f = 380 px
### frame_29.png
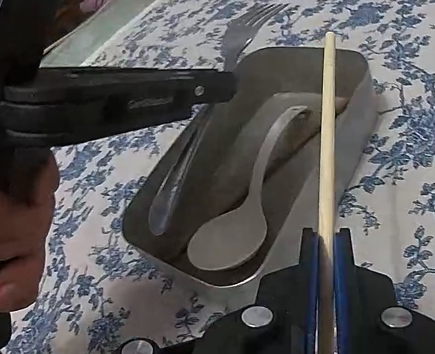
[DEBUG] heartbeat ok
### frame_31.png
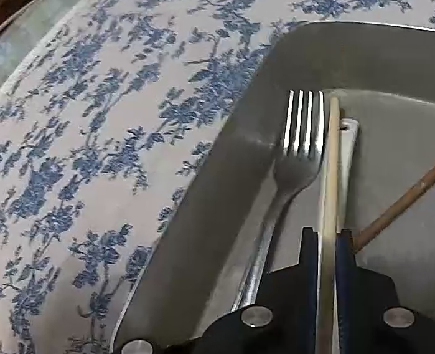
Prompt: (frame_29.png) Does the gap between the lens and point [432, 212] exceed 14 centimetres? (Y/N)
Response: Y.

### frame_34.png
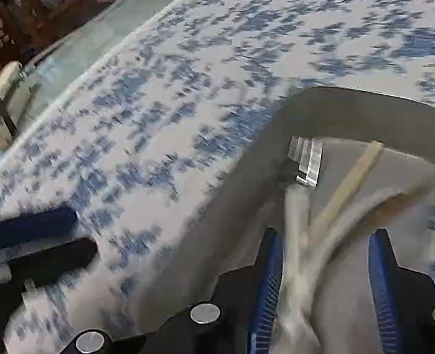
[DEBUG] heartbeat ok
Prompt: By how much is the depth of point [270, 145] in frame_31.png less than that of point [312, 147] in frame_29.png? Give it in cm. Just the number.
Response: 8.8

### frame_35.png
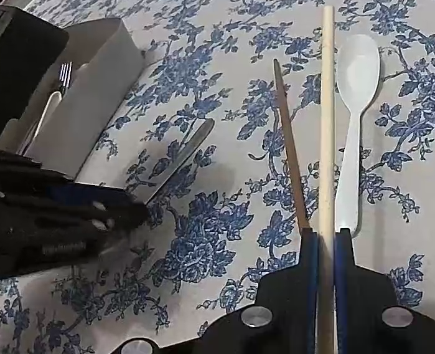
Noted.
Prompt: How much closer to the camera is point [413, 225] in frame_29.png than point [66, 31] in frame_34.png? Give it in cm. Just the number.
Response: 143.3

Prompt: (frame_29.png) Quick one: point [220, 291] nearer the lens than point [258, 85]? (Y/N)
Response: Y.

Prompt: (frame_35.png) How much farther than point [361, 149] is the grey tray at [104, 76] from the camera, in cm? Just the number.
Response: 9.8

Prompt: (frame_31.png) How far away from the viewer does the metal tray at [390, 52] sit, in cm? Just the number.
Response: 18.6

